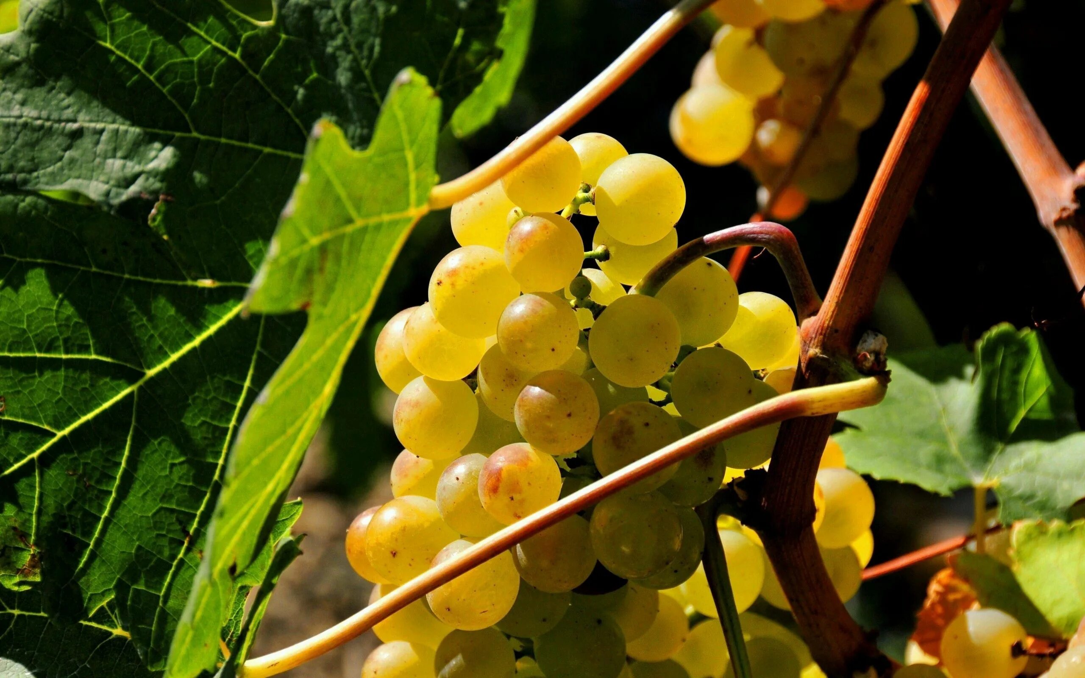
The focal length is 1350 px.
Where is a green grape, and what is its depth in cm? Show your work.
Pixel: (639, 198)
Opposite edges: (611, 234), (669, 163)
Size in the image = √((669 - 611)² + (234 - 163)²) = 92 px
Actual size ≈ 1.6 cm
Depth = focal length · actual size / size in the image = 1350 · 1.6 / 92 = 23.5 cm
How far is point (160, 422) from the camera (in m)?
0.253
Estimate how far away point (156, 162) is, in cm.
24.9
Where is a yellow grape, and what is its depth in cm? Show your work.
Pixel: (474, 590)
Opposite edges: (433, 612), (516, 570)
Size in the image = √((516 - 433)² + (612 - 570)²) = 93 px
Actual size ≈ 1.6 cm
Depth = focal length · actual size / size in the image = 1350 · 1.6 / 93 = 23.2 cm
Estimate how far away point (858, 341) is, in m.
0.222
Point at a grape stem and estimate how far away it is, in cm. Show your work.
Pixel: (738, 239)
Opposite edges: (655, 265), (805, 262)
Size in the image = √((805 - 655)² + (265 - 262)²) = 150 px
Actual size ≈ 2.6 cm
Depth = focal length · actual size / size in the image = 1350 · 2.6 / 150 = 23.4 cm
